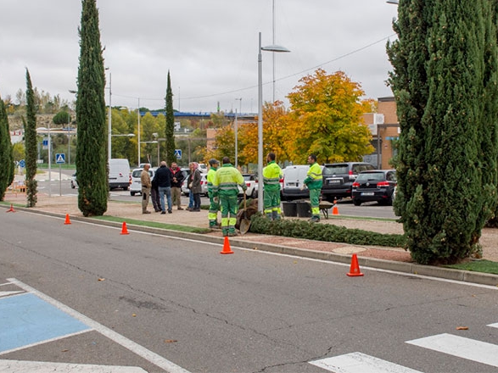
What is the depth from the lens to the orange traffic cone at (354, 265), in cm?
963.3
